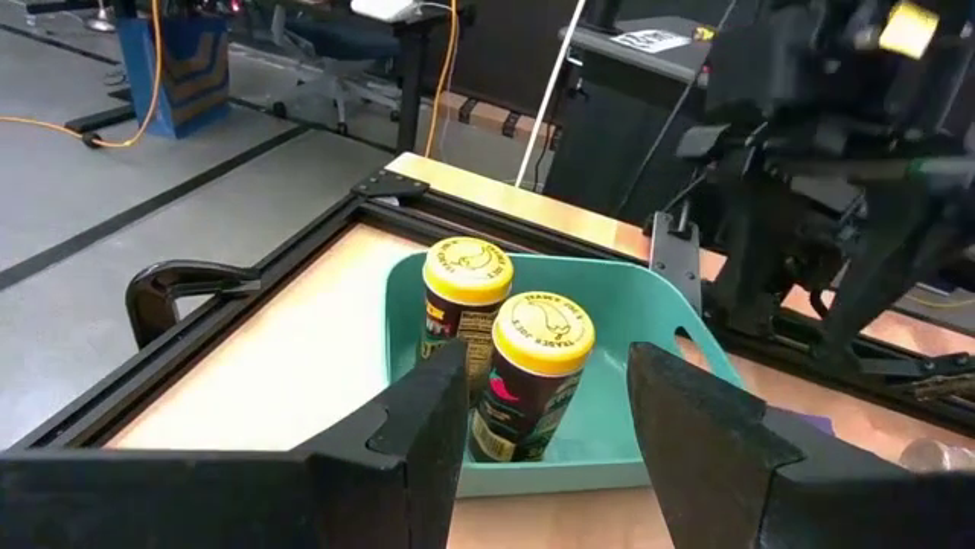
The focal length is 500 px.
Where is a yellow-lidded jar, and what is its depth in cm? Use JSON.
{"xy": [543, 333], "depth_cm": 23.5}
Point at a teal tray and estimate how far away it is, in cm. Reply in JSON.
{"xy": [637, 307], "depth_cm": 36.7}
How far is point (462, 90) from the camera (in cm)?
297.7
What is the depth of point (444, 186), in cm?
56.5
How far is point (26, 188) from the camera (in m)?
1.773
